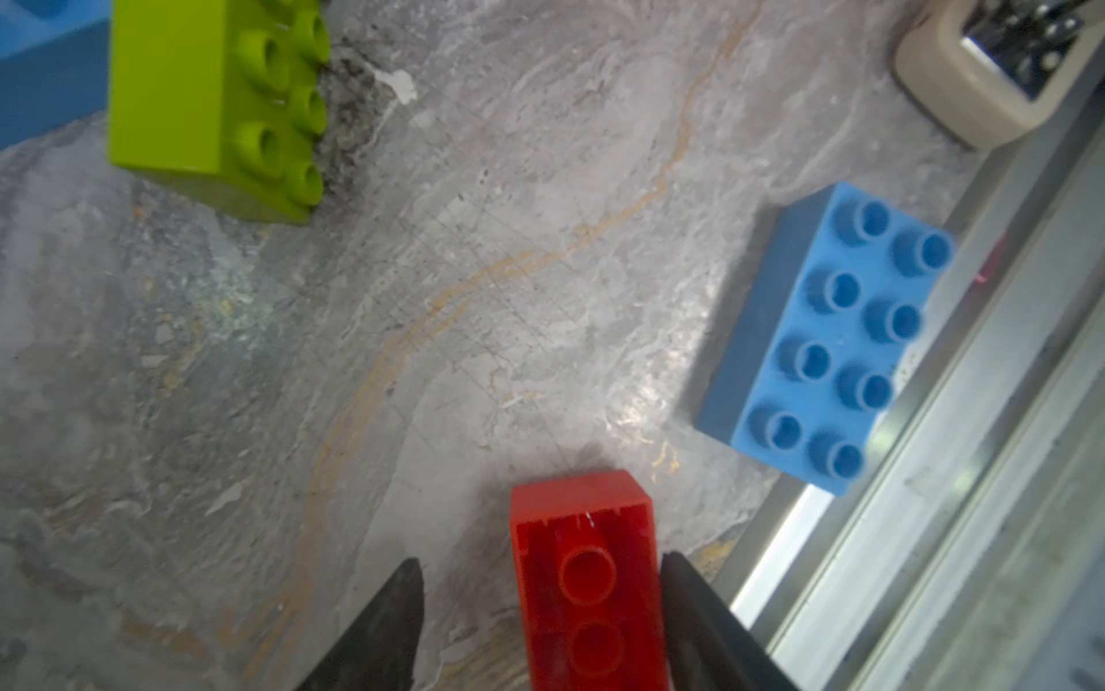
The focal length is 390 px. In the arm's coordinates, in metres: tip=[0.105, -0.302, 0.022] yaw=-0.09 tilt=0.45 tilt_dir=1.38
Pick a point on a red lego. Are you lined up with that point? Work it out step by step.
Red lego: at (580, 521)
Going straight down, the gripper lands at: (538, 579)
Offset right in the image ≈ 0.010 m
Offset up in the image ≈ 0.014 m
Image right, in the arm's axes = (cos(yaw), sin(yaw)) = (cos(-0.09), sin(-0.09)) = (0.996, -0.090)
Image up, in the arm's axes = (-sin(yaw), cos(yaw)) = (0.090, 0.996)
Move = offset right × image right + offset up × image up = 0.010 × (0.996, -0.090) + 0.014 × (0.090, 0.996) = (0.011, 0.013) m
Goal = tip + move = (0.105, -0.302) + (0.011, 0.013) = (0.116, -0.289) m
Distance to move = √(0.011² + 0.013²) = 0.017 m
Lined up (within 0.02 m)? 0.017 < 0.02, so yes
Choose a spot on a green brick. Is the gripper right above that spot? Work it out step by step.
Green brick: at (216, 106)
Going straight down, the gripper lands at: (538, 579)
Offset right in the image ≈ -0.059 m
Offset up in the image ≈ 0.093 m
Image right, in the arm's axes = (cos(yaw), sin(yaw)) = (cos(-0.09), sin(-0.09)) = (0.996, -0.090)
Image up, in the arm's axes = (-sin(yaw), cos(yaw)) = (0.090, 0.996)
Move = offset right × image right + offset up × image up = -0.059 × (0.996, -0.090) + 0.093 × (0.090, 0.996) = (-0.050, 0.098) m
Goal = tip + move = (0.105, -0.302) + (-0.050, 0.098) = (0.055, -0.204) m
Distance to move = √((-0.050)² + 0.098²) = 0.110 m
Lined up (within 0.02 m)? 0.110 ≥ 0.02, so no
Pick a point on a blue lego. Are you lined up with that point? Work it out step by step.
Blue lego: at (830, 320)
Going straight down, the gripper lands at: (538, 579)
Offset right in the image ≈ 0.068 m
Offset up in the image ≈ 0.058 m
Image right, in the arm's axes = (cos(yaw), sin(yaw)) = (cos(-0.09), sin(-0.09)) = (0.996, -0.090)
Image up, in the arm's axes = (-sin(yaw), cos(yaw)) = (0.090, 0.996)
Move = offset right × image right + offset up × image up = 0.068 × (0.996, -0.090) + 0.058 × (0.090, 0.996) = (0.073, 0.052) m
Goal = tip + move = (0.105, -0.302) + (0.073, 0.052) = (0.178, -0.250) m
Distance to move = √(0.073² + 0.052²) = 0.090 m
Lined up (within 0.02 m)? 0.090 ≥ 0.02, so no
